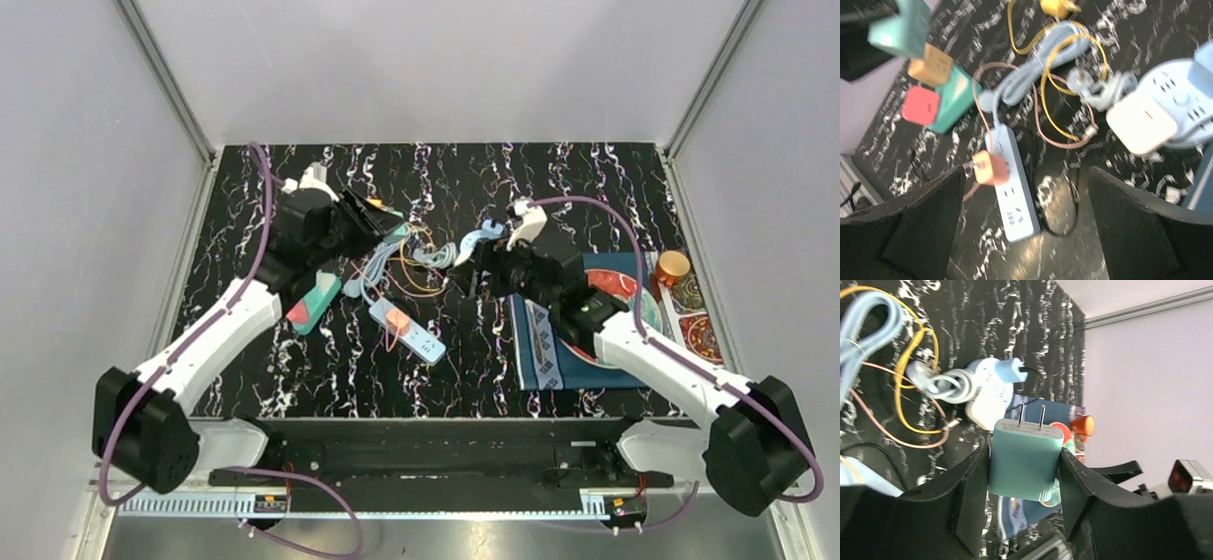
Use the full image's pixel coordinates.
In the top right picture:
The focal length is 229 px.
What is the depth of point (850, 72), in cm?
19.0
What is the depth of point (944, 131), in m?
0.457
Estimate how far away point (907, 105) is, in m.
0.400
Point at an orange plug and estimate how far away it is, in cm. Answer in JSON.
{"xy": [990, 167], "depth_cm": 30.3}
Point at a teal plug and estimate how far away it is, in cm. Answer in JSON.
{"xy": [898, 26], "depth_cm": 15.1}
